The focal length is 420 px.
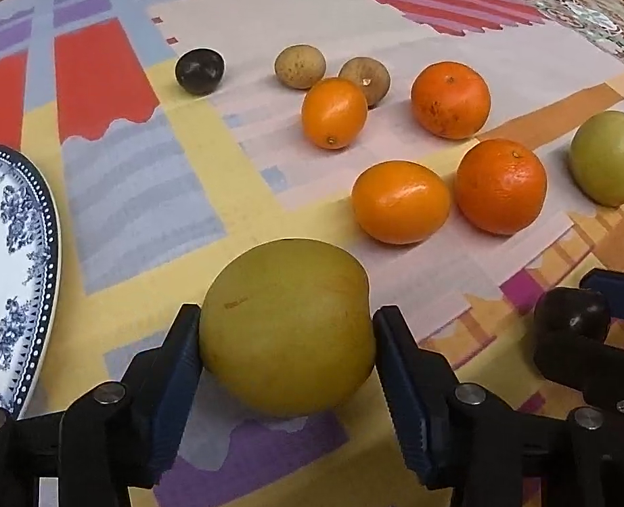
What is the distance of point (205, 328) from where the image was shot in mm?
101

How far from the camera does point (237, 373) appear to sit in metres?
0.095

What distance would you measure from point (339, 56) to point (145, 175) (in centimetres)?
15.0

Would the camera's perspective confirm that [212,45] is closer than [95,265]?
No

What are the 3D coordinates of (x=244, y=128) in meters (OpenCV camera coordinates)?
(-0.033, -0.062, 0.199)

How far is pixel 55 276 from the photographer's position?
12.6 centimetres

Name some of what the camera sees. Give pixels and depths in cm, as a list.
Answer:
- patchwork tablecloth [132, 183]: 17.4 cm
- yellow pear [287, 325]: 9.3 cm

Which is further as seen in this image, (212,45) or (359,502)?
(212,45)

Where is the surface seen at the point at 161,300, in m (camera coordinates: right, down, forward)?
(-0.053, 0.017, 0.142)

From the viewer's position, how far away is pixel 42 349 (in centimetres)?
11.1

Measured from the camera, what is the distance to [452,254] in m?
0.160

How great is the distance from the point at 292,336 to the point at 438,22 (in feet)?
1.021

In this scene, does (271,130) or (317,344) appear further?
(271,130)

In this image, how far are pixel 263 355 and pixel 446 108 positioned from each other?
14.7 centimetres

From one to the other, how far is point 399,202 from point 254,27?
0.687 feet

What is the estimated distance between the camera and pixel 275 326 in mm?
93

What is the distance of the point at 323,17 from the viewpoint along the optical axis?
0.287m

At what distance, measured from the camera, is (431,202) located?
0.475 ft
